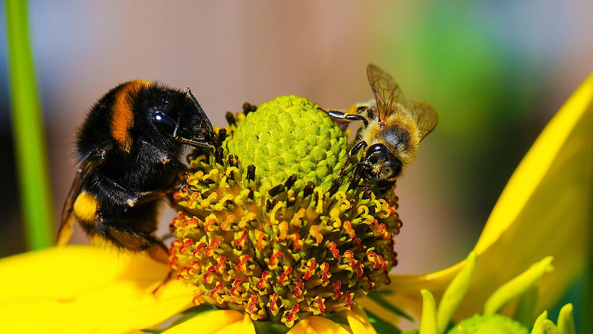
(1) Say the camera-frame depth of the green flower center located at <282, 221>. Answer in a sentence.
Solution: The z-distance from the camera to the green flower center located at <282, 221> is 97 mm.
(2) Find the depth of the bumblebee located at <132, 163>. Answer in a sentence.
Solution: The range from the camera to the bumblebee located at <132, 163> is 103 mm.
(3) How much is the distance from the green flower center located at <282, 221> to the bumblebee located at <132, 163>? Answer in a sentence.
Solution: The distance separating the green flower center located at <282, 221> and the bumblebee located at <132, 163> is roughly 17 mm.
